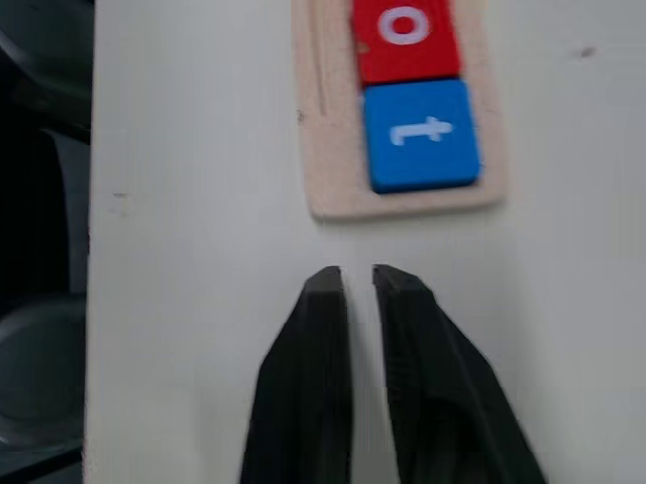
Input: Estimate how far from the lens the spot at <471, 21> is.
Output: 129 mm.
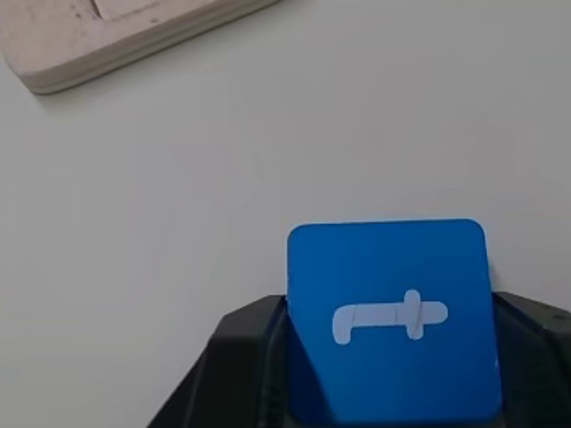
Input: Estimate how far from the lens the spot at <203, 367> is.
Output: 74 mm.
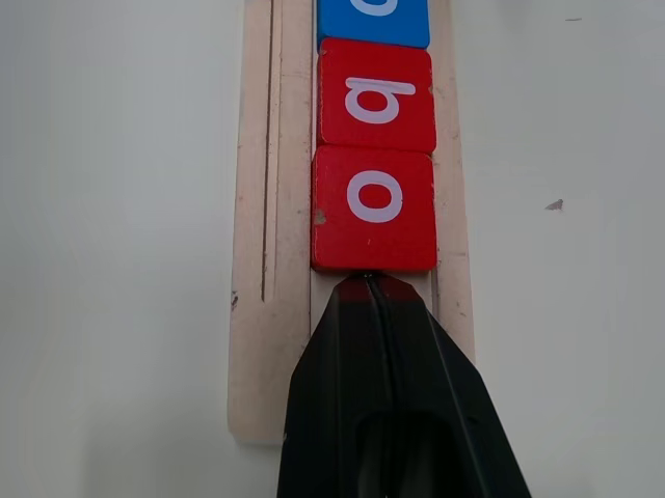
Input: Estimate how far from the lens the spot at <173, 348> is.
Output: 98 mm.
